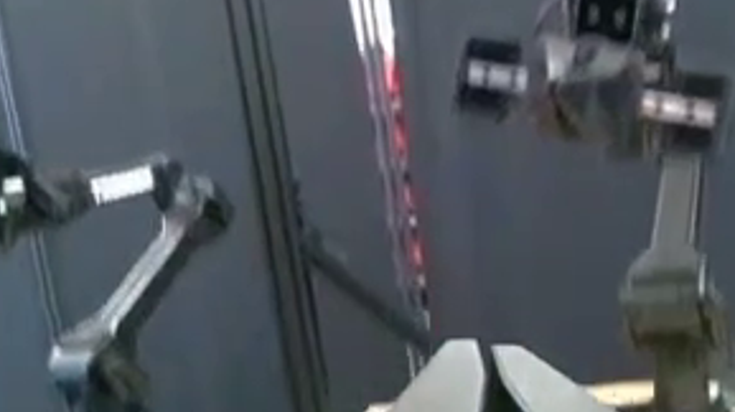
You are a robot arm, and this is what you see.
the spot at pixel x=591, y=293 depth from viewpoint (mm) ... 921
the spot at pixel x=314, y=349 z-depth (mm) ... 797
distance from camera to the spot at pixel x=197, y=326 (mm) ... 997
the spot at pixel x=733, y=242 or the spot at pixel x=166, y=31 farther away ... spot at pixel x=166, y=31
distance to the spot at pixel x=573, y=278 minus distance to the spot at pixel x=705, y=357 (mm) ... 231
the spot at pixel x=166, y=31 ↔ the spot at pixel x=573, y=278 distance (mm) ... 569
